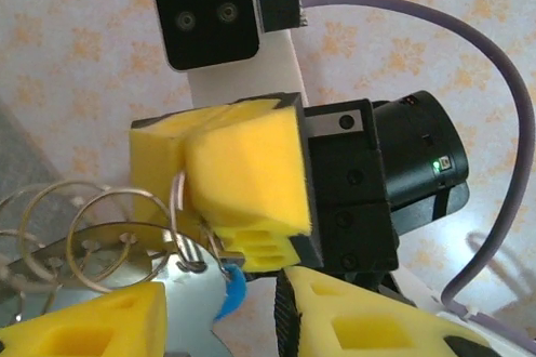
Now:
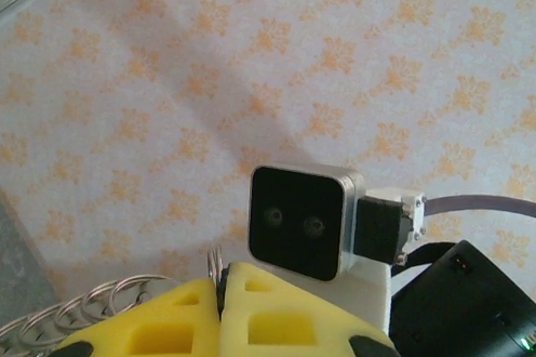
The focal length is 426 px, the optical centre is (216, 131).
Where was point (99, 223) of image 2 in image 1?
[122, 155]
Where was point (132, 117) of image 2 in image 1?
[142, 50]
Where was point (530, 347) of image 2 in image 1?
moved
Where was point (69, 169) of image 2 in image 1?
[87, 106]
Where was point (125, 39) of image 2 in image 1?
out of view
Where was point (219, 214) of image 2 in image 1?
hidden
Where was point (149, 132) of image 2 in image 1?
[161, 64]
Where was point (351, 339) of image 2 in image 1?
on the gripper
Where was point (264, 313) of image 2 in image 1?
on the gripper
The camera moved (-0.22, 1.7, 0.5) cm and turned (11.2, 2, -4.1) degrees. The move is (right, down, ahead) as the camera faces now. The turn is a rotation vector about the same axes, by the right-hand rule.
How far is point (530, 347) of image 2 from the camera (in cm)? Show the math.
Same point in image 1: it moved, so can't triangulate
Estimated depth: about 18.6 cm
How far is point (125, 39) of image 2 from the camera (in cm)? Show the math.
Same point in image 1: out of view, so can't triangulate
Estimated depth: about 63.4 cm
